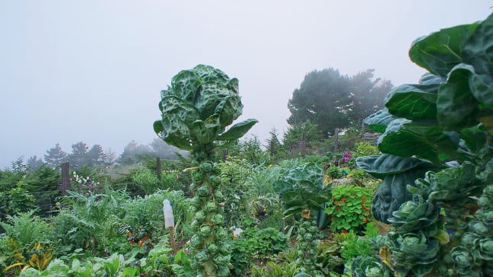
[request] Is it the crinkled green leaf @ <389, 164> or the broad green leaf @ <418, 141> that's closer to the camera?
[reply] broad green leaf
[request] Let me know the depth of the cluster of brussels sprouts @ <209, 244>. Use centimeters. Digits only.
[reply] 96.3
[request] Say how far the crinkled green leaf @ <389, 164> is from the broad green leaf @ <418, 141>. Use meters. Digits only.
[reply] 0.153
